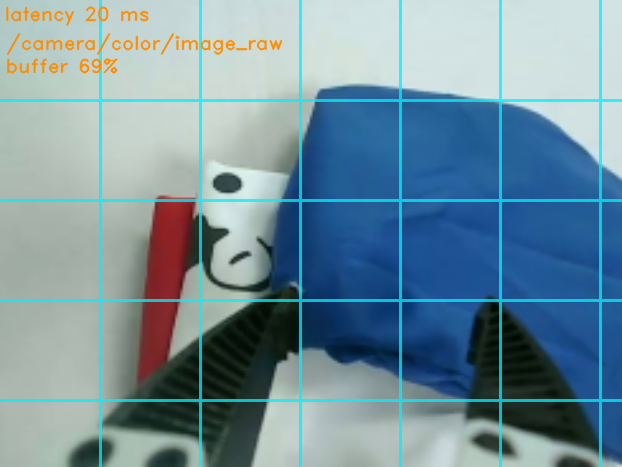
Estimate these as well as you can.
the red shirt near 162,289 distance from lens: 194 millimeters
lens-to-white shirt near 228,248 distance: 186 millimeters
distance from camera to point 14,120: 243 millimeters
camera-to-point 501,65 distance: 272 millimeters
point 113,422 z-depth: 82 millimeters
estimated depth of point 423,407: 233 millimeters
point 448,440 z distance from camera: 231 millimeters
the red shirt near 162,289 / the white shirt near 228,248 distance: 34 millimeters
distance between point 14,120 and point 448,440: 276 millimeters
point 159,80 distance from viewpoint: 253 millimeters
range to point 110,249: 236 millimeters
